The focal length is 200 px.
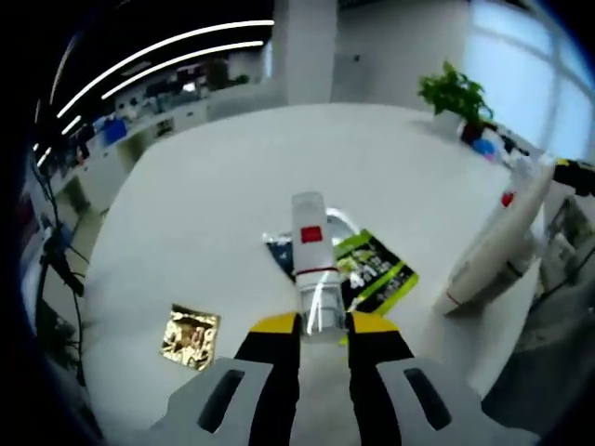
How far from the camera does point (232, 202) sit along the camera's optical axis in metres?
0.29

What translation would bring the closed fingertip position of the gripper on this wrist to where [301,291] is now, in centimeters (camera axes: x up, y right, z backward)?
(1.1, -0.7, 0.4)

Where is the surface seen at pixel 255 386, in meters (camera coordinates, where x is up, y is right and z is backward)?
(-0.051, -0.020, -0.046)

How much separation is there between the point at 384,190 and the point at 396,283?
18.2cm

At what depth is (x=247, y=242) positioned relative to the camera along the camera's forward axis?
0.777ft

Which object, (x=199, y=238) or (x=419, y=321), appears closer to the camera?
(x=419, y=321)

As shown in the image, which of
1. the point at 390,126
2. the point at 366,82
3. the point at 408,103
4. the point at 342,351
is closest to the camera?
the point at 342,351

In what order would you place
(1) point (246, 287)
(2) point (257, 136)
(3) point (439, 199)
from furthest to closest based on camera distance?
1. (2) point (257, 136)
2. (3) point (439, 199)
3. (1) point (246, 287)

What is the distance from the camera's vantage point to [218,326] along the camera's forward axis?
0.524ft

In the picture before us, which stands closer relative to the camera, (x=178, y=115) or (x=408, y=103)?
(x=178, y=115)

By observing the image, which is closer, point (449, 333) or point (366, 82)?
point (449, 333)

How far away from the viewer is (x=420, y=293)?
0.19 meters

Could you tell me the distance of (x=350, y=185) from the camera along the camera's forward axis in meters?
0.33

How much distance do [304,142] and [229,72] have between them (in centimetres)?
341.2

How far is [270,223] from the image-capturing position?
26.1 cm

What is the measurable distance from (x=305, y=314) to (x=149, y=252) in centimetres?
26.5

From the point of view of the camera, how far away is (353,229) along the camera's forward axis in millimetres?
251

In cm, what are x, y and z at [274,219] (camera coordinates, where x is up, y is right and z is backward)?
(1.3, -5.7, -26.6)

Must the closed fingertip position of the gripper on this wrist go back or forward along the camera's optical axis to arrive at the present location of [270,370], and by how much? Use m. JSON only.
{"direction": "back", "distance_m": 0.068}

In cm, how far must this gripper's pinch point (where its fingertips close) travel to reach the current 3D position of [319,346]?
6.2

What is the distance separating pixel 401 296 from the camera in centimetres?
18.6

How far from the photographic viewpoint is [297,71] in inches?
75.58

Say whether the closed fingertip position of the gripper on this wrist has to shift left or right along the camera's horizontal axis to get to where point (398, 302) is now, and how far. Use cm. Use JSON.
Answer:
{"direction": "right", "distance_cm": 8.8}

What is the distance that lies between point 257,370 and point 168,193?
40.5cm

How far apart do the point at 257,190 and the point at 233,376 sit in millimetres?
295

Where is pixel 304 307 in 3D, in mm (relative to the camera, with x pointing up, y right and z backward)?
(-48, -7, -114)

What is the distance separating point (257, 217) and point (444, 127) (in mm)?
930
